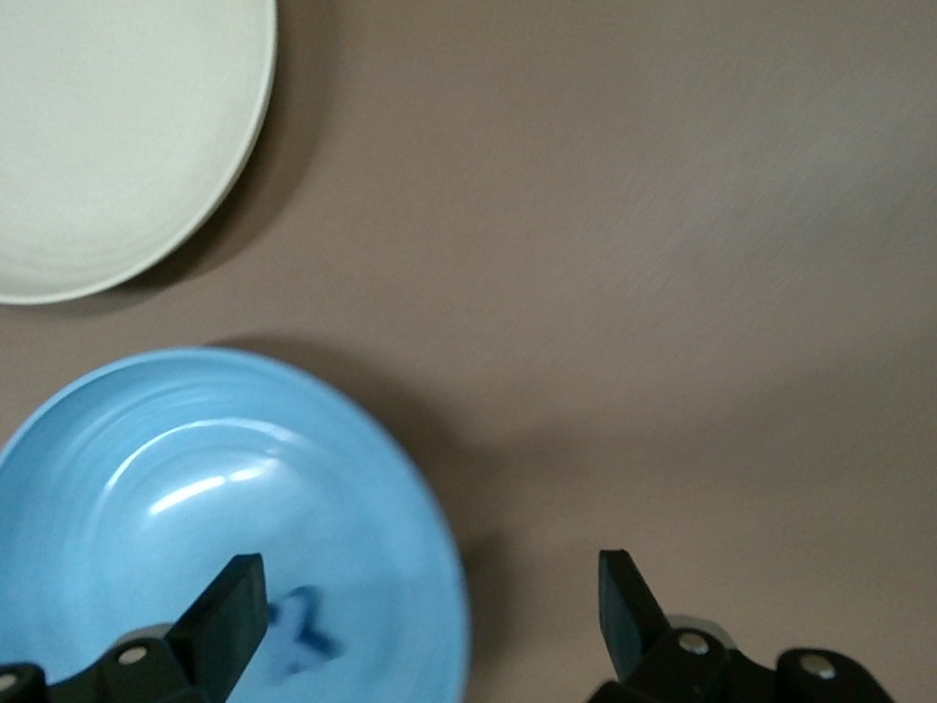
Locate a cream plate and estimate the distance from the camera (m). Write 'can't see it' for anything that's not in the picture.

(117, 134), 0.221 m

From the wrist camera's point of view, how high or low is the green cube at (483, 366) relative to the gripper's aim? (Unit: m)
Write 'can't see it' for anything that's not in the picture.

can't see it

